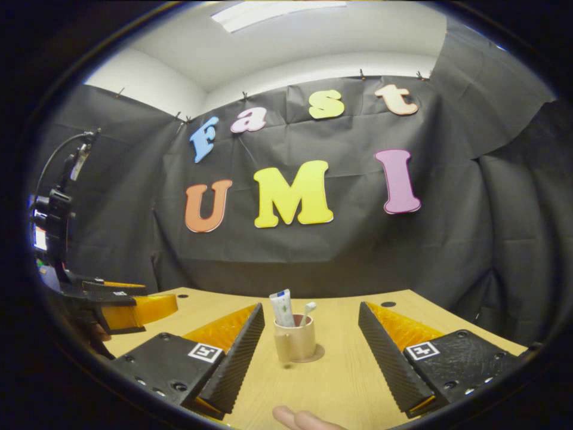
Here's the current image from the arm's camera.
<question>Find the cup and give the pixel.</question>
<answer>x=295, y=339</answer>
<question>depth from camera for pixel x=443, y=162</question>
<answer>58.7 cm</answer>
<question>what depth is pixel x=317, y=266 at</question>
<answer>74.1 cm</answer>
